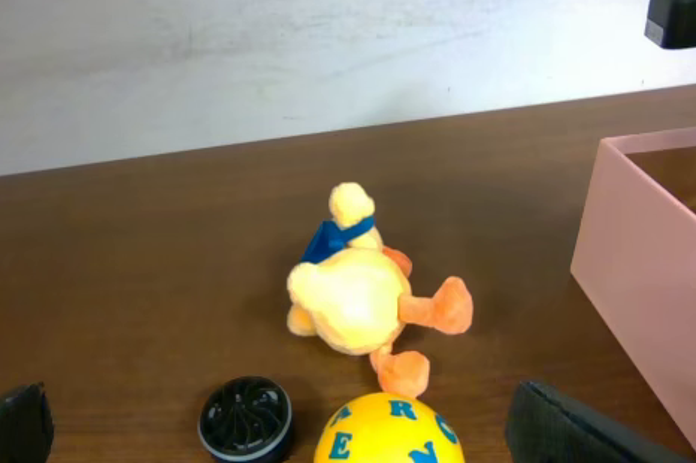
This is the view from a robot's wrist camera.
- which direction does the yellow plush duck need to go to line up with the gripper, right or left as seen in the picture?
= left
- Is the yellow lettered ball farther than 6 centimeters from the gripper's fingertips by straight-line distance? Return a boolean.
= True
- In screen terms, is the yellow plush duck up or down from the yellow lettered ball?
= up
